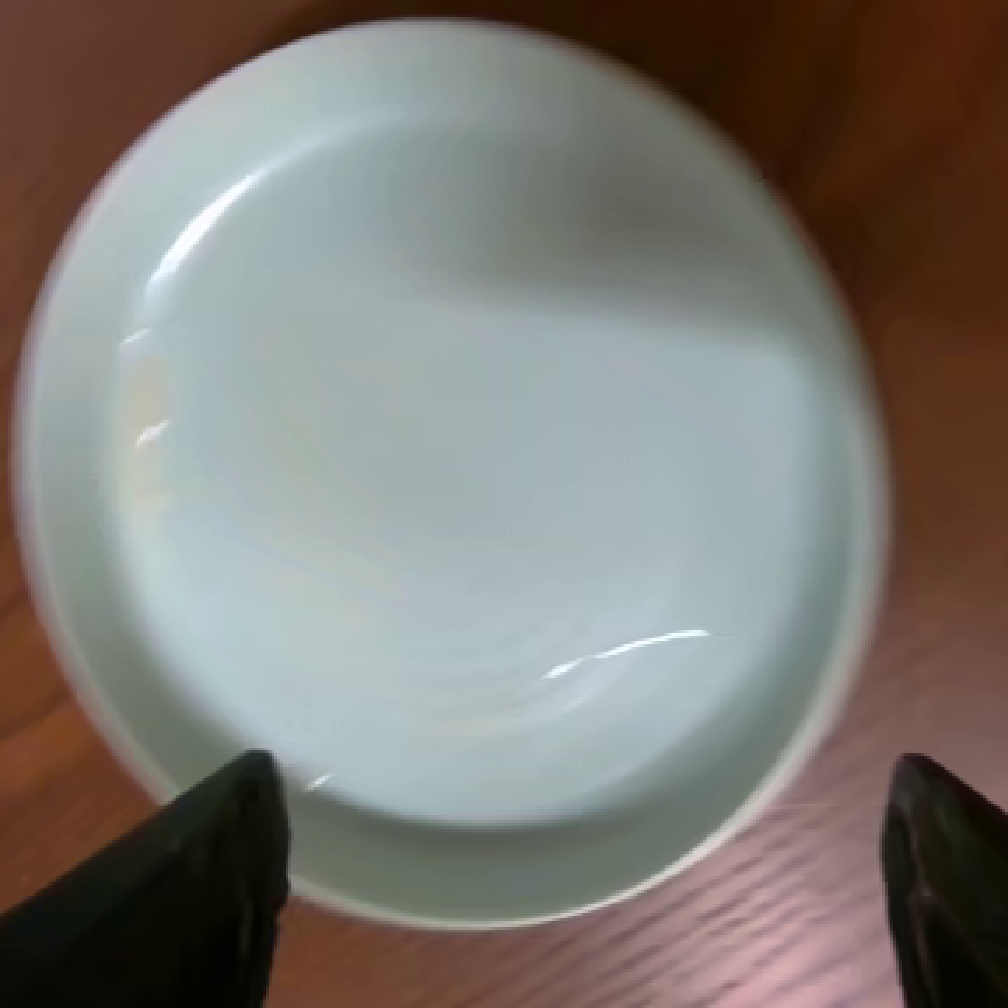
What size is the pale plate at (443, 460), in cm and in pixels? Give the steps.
Actual size: about 18.5 cm
Edge pixels: (211, 85), (681, 868)
Apparent size = sqrt((681 - 211)^2 + (868 - 85)^2) = 913 px
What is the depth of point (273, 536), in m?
0.22
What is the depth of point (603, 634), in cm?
20.1
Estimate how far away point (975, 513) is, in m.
0.18
